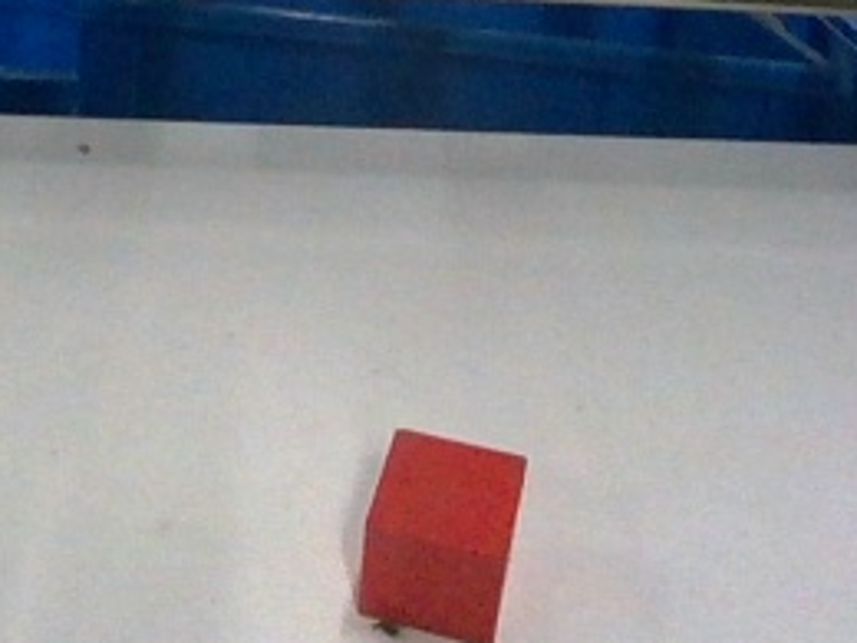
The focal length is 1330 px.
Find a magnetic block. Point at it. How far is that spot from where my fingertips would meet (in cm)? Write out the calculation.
Where the fingertips would meet: at (406, 439), depth ≈ 10.1 cm
Magnetic block: at (449, 539), depth ≈ 32.1 cm
Ahead = object depth - fingertip depth = 32.1 - 10.1 = 22.0 cm
Right of the fingertips ≈ 3.0 cm
Down from the fingertips ≈ 7.4 cm
Distance = √(ahead² + right² + down²) = √(22.0² + 3.0² + 7.4²) = 23.4 cm
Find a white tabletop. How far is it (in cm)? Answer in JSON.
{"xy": [199, 314], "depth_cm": 44.7}
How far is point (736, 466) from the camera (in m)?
0.390
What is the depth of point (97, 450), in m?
0.390
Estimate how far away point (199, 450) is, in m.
0.391
